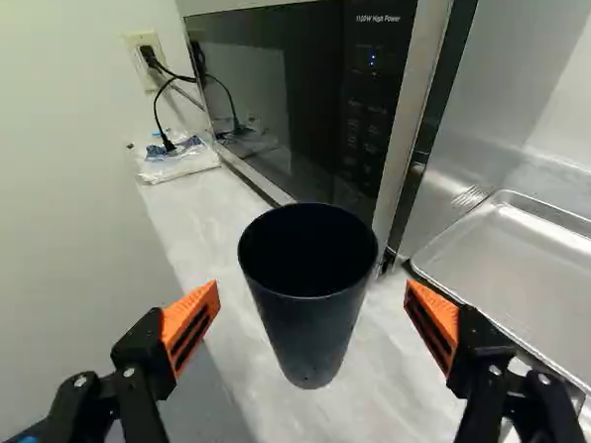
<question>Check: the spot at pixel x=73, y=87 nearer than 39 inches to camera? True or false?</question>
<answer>true</answer>
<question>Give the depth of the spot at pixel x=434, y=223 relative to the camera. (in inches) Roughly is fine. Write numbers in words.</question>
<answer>twelve inches</answer>
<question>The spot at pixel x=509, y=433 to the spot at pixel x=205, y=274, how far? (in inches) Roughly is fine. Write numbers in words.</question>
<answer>fifteen inches</answer>
